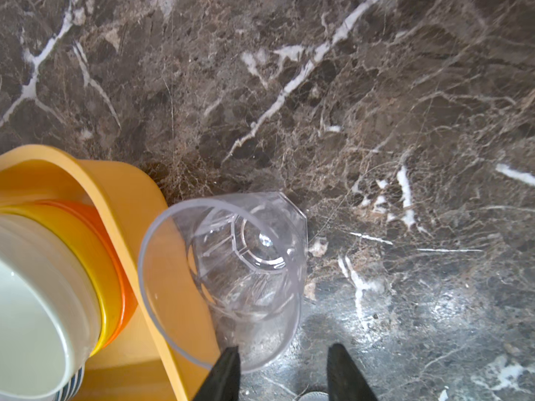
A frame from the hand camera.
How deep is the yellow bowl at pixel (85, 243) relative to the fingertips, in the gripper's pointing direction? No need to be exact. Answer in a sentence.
Ignoring sideways offset, the yellow bowl at pixel (85, 243) is ahead of the fingertips along the gripper's axis by 7 cm.

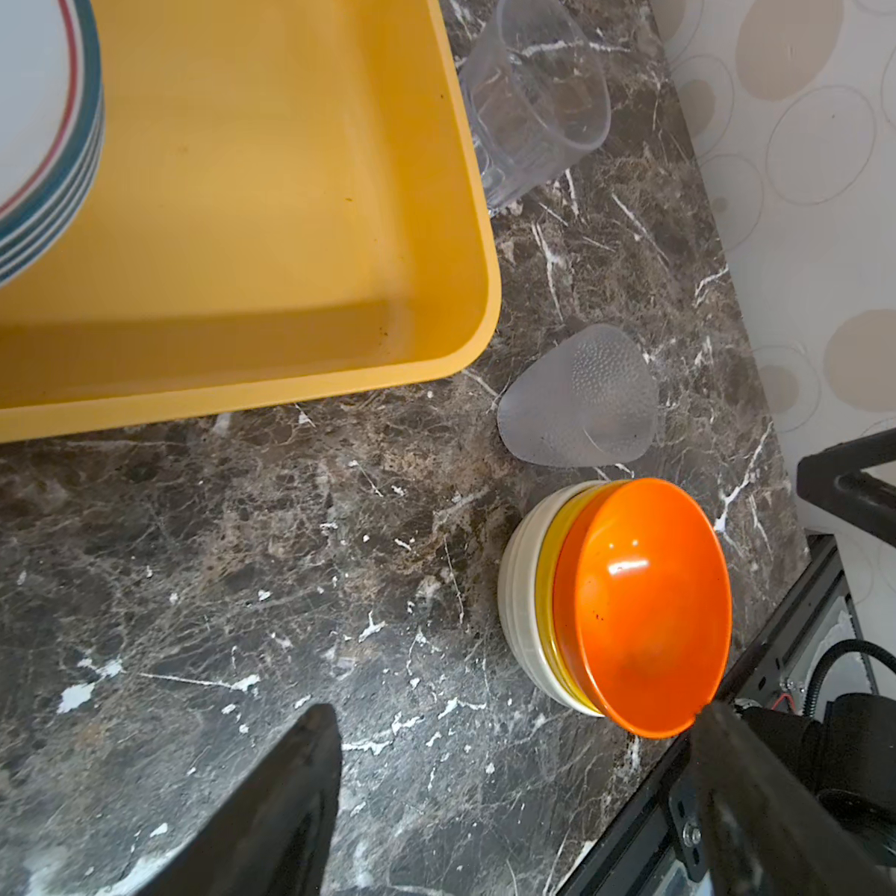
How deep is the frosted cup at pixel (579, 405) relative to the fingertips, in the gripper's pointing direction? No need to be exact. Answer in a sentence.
Ignoring sideways offset, the frosted cup at pixel (579, 405) is ahead of the fingertips along the gripper's axis by 18 cm.

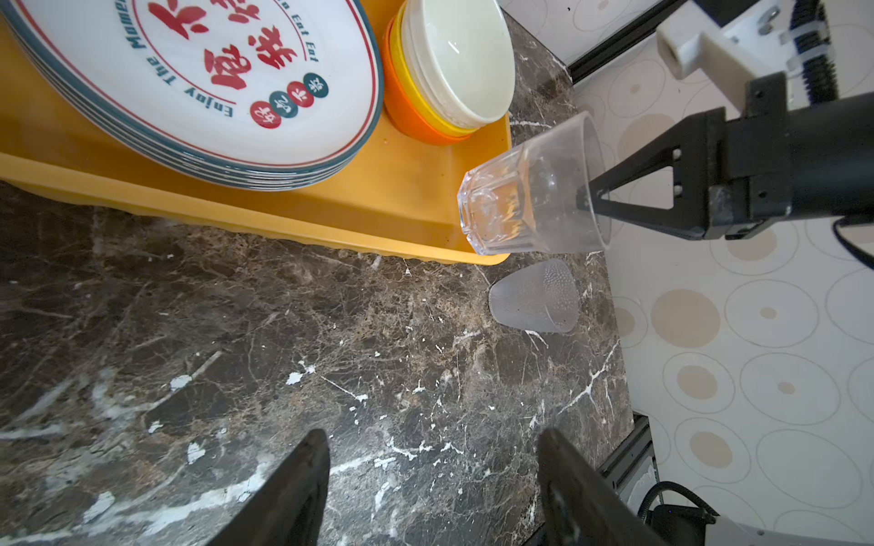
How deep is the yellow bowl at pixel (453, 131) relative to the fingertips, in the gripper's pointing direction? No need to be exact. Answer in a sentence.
Ignoring sideways offset, the yellow bowl at pixel (453, 131) is ahead of the fingertips along the gripper's axis by 23 cm.

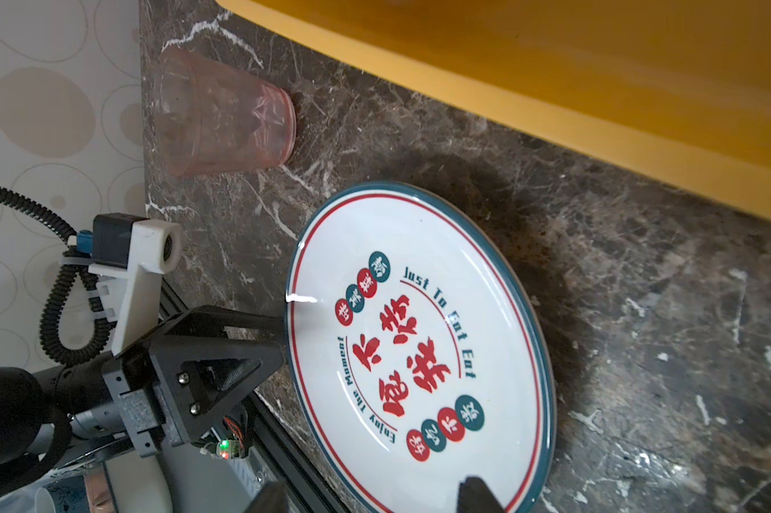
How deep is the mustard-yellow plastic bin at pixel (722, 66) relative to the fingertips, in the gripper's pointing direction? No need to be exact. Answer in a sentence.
Ignoring sideways offset, the mustard-yellow plastic bin at pixel (722, 66) is ahead of the fingertips along the gripper's axis by 7 cm.

